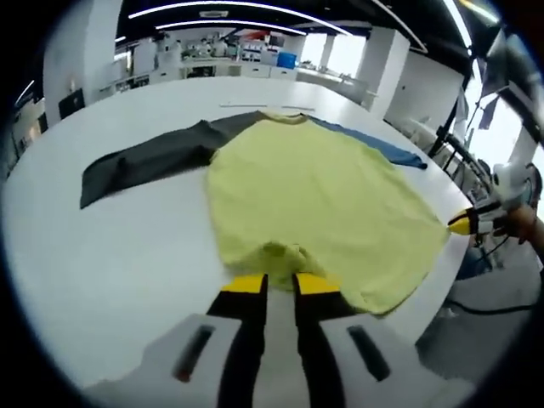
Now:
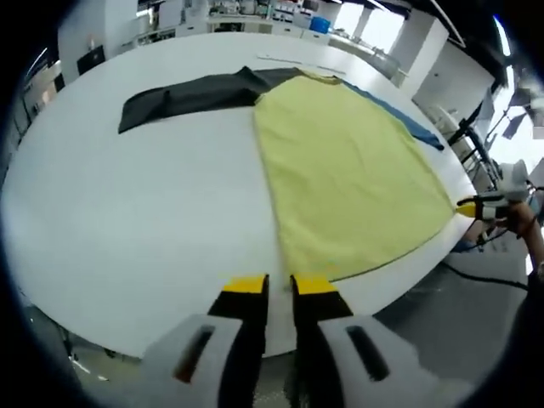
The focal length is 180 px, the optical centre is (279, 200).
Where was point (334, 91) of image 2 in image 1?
[300, 131]
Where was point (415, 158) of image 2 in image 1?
[398, 187]
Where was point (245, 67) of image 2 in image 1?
[201, 120]
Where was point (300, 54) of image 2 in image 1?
[265, 96]
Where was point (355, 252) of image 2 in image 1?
hidden
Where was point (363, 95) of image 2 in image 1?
[333, 129]
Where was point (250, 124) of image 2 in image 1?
[203, 188]
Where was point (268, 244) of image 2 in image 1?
hidden
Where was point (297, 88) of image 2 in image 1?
[258, 135]
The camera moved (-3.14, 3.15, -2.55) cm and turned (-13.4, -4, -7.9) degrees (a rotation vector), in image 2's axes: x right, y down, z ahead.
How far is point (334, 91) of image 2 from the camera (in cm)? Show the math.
Same point in image 1: (300, 131)
Lens distortion: too large to triangulate
Depth by eye ≈ 33.5 cm
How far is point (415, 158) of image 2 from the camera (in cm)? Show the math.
Same point in image 1: (398, 187)
Lens distortion: too large to triangulate
Depth by eye ≈ 28.4 cm
